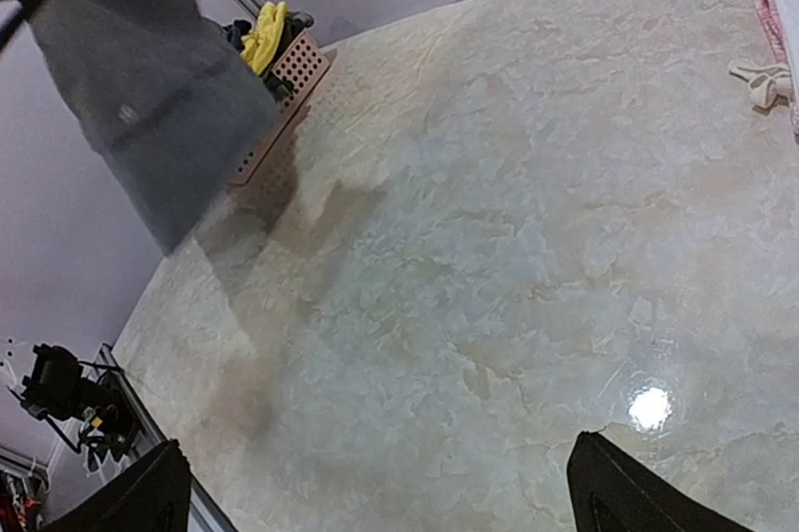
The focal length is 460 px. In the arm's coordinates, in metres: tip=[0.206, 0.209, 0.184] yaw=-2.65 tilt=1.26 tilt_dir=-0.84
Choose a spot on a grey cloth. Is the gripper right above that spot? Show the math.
Grey cloth: pixel (163, 96)
Where the gripper would land: (576, 512)
Gap right in the image ≈ -0.167 m
Gap up in the image ≈ 0.280 m
Image right, in the arm's axes = (cos(yaw), sin(yaw)) = (cos(-2.65), sin(-2.65)) = (-0.882, -0.472)
Image up, in the arm's axes = (-sin(yaw), cos(yaw)) = (0.472, -0.882)
Move = gap right × image right + gap up × image up = -0.167 × (-0.882, -0.472) + 0.280 × (0.472, -0.882) = (0.279, -0.168) m
Target = tip + move = (0.206, 0.209) + (0.279, -0.168) = (0.485, 0.041) m
Length of the move = √(0.279² + (-0.168)²) = 0.326 m
Lined up (within 0.02 m)? 0.326 ≥ 0.02, so no
